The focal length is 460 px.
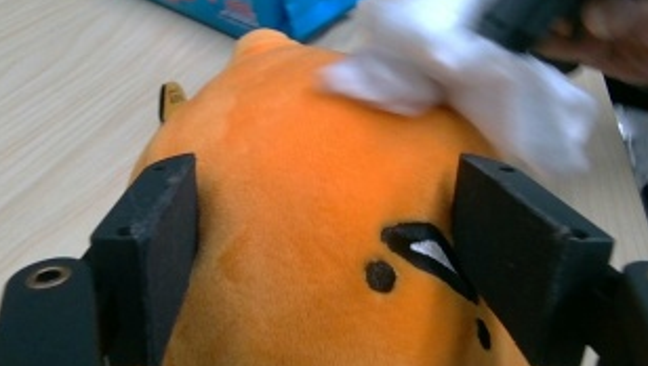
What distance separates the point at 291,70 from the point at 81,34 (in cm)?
25.9

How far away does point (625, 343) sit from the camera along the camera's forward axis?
6.6 cm

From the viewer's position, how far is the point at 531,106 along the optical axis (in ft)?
0.358

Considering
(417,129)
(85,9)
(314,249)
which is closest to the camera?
(314,249)

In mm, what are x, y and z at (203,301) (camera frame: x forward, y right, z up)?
(87, -23, -23)

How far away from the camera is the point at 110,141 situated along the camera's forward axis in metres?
0.230

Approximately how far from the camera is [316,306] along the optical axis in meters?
0.085

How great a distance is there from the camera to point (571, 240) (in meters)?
0.071

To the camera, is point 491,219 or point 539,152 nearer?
point 491,219

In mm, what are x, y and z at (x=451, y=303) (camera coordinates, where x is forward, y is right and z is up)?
(91, 24, -23)

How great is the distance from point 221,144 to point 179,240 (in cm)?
2.6

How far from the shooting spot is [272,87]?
106mm

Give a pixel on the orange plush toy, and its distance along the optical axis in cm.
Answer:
[304,251], 8.7 cm

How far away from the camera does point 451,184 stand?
10.2 cm

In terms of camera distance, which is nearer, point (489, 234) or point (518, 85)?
point (489, 234)

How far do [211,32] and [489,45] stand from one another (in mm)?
264

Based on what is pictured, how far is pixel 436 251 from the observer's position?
9.2 centimetres

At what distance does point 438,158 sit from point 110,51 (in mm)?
265
